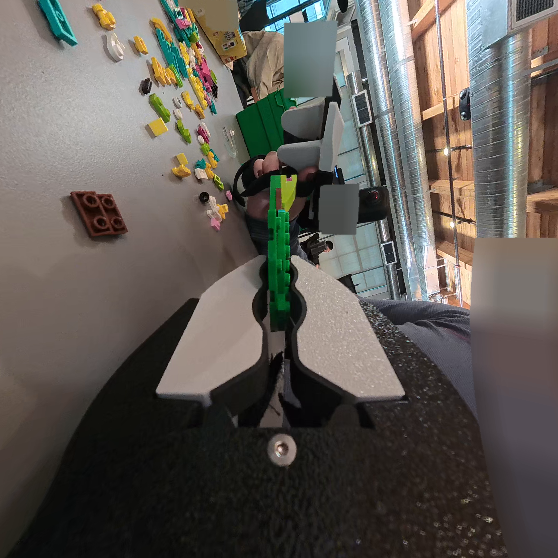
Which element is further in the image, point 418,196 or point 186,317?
point 418,196

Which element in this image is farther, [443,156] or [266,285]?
[443,156]

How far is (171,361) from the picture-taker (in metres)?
0.07

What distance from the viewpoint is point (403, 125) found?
4267 mm

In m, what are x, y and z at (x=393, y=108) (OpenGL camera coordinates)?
(1.971, 2.947, -4.276)

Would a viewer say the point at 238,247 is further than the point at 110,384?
Yes

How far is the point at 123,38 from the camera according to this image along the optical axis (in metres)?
0.16

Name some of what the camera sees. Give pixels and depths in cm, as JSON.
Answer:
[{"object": "grey tabletop", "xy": [46, 268], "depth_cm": 7.2}, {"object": "green baseplate", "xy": [278, 262], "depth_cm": 10.5}]

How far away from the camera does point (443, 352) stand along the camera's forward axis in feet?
0.95

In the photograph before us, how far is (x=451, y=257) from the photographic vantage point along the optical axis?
15.460 feet

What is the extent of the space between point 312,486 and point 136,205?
5.08 inches

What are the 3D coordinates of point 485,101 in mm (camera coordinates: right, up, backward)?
(1843, 1589, -2219)

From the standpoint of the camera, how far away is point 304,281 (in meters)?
0.10

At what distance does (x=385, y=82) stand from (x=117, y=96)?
601.8cm

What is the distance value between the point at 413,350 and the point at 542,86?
4068 millimetres

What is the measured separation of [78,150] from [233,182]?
0.25 metres

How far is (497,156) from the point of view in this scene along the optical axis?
2.31m

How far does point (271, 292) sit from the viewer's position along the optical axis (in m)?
0.10
